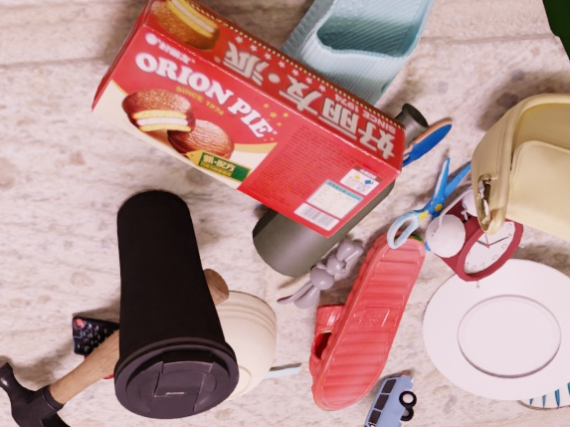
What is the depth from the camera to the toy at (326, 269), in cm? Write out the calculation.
Edges: (295, 304), (362, 242)
True size parallel to the image plane ≈ 10.1 cm
Size in the image = √((362 - 295)² + (304 - 242)²) = 91 px
Focal length ≈ 910 px
Depth = focal length × true size / size in the image = 910 × 10.1 / 91 = 101.0 cm
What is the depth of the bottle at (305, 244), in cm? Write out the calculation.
Edges: (265, 262), (422, 115)
True size parallel to the image plane ≈ 20.9 cm
Size in the image = √((422 - 265)² + (262 - 115)²) = 215 px
Depth = focal length × true size / size in the image = 910 × 20.9 / 215 = 88.5 cm
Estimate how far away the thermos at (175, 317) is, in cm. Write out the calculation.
Edges: (171, 192), (170, 418)
True size parallel to the image plane ≈ 20.7 cm
Size in the image = √((171 - 170)² + (418 - 192)²) = 226 px
Depth = focal length × true size / size in the image = 910 × 20.7 / 226 = 83.3 cm
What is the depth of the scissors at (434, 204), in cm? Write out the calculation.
Edges: (463, 165), (399, 247)
True size parallel to the image plane ≈ 10.9 cm
Size in the image = √((463 - 399)² + (247 - 165)²) = 104 px
Depth = focal length × true size / size in the image = 910 × 10.9 / 104 = 95.4 cm
